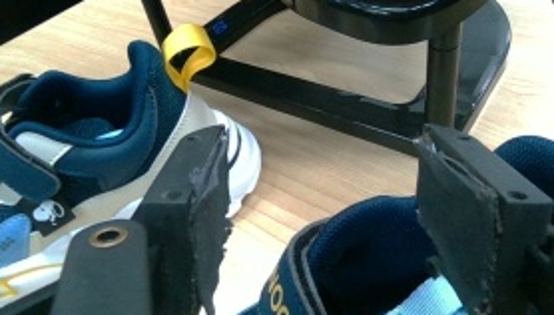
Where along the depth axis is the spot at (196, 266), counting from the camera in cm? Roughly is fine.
8

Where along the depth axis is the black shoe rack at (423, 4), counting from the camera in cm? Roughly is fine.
20

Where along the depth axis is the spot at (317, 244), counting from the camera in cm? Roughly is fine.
13

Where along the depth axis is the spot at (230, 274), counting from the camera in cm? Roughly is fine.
24

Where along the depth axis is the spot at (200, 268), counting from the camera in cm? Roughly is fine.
8

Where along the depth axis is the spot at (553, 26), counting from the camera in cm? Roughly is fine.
33

